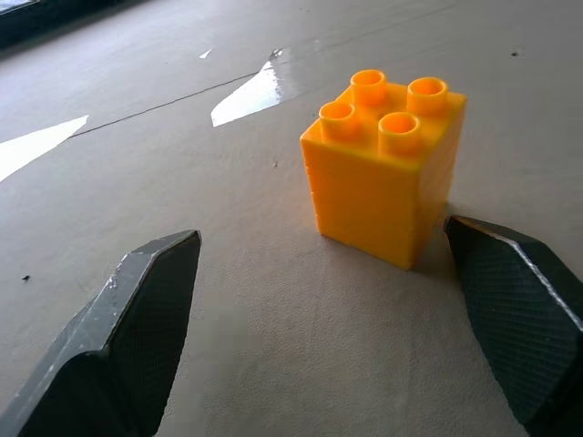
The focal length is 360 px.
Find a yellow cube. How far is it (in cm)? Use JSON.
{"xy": [379, 149], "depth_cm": 7.8}
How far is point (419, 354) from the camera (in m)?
0.085
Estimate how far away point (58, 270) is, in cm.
12.4
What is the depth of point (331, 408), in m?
0.080
